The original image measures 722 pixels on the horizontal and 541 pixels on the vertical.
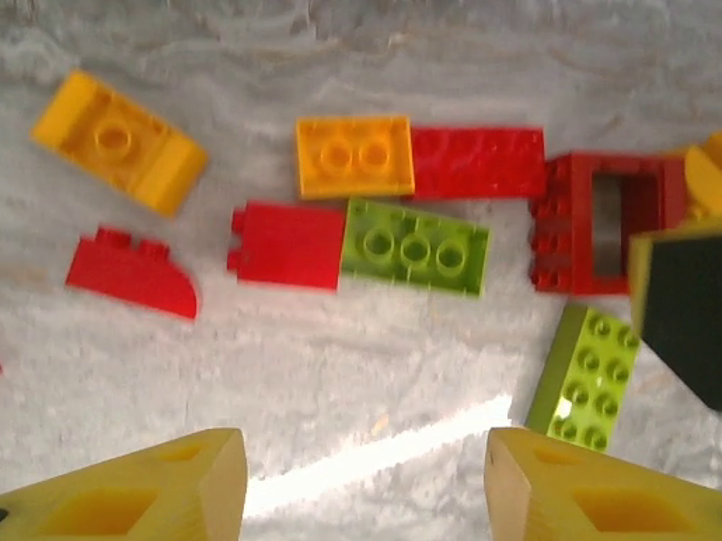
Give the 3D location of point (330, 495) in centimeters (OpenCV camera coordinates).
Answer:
(-1.4, 9.9, 24.6)

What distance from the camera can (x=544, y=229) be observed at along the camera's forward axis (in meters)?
0.254

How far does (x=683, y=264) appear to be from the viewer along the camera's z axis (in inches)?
6.59

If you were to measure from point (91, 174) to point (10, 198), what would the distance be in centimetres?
3.2

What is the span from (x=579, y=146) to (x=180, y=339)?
8.25 inches

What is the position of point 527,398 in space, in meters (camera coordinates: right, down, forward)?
(0.080, 0.061, 0.266)

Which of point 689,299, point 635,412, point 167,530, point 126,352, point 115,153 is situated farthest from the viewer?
point 635,412

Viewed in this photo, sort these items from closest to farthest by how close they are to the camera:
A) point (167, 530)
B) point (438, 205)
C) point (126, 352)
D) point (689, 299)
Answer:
point (167, 530)
point (689, 299)
point (126, 352)
point (438, 205)

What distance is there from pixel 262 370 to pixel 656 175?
19.6 centimetres

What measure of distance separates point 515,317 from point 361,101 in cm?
12.5

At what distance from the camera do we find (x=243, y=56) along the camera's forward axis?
236 millimetres

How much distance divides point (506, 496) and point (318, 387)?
168mm

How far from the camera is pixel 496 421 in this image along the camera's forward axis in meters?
0.262

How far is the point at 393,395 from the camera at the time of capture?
0.825 ft

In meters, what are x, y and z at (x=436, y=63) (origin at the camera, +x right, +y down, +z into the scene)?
(0.036, -0.097, 0.255)

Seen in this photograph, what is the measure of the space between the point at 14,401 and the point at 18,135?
107 millimetres

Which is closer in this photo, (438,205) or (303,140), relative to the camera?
(303,140)

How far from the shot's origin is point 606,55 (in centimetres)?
27.4

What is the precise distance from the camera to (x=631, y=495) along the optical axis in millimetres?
70

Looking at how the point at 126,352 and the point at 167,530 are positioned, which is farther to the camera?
the point at 126,352

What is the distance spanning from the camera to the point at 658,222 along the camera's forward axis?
0.812 feet

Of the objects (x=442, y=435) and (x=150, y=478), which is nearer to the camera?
(x=150, y=478)

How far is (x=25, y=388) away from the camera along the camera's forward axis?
21.9 cm
